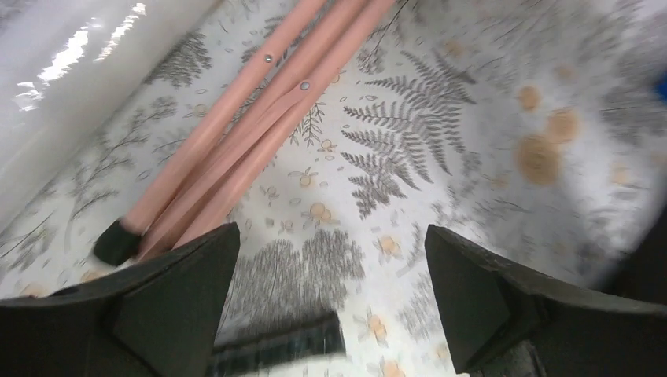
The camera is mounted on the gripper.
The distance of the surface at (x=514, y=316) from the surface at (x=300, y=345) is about seven inches.
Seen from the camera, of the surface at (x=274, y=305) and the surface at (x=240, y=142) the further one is the surface at (x=274, y=305).
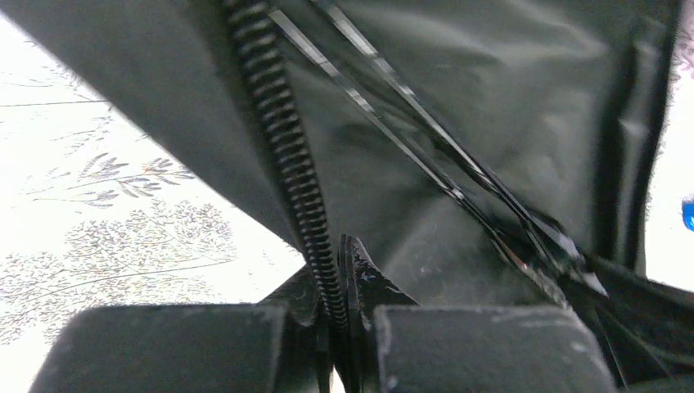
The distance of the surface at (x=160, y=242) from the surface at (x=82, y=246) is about two inches.
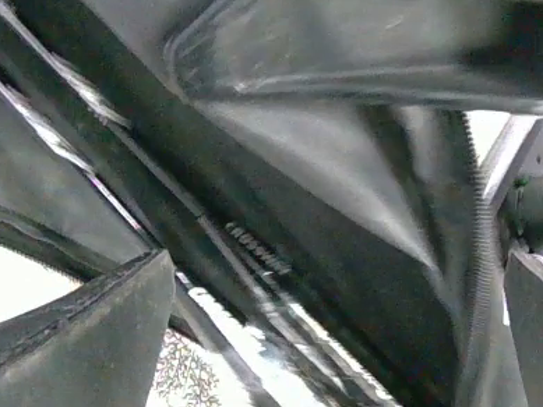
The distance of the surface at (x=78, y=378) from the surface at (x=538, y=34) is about four inches.
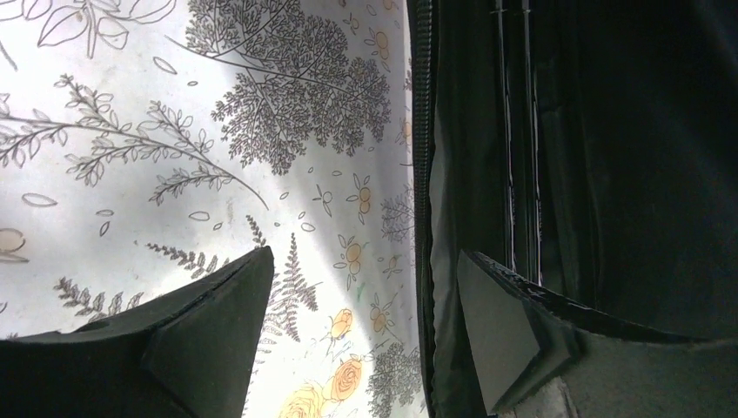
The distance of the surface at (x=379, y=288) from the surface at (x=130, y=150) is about seven inches.
